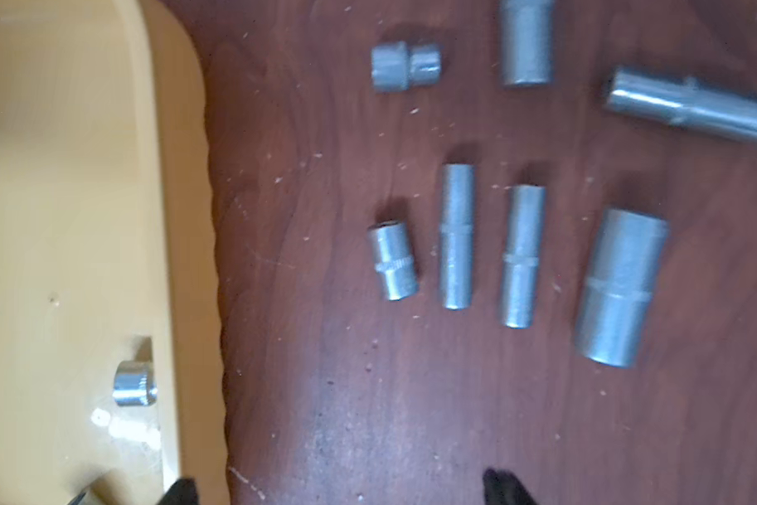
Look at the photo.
Give an estimate of the overall length of the short socket at 633,235.
4.6 centimeters end to end.

Compute the depth of the short socket at 633,235 in camera coordinates.
The short socket at 633,235 sits about 17.1 centimeters away.

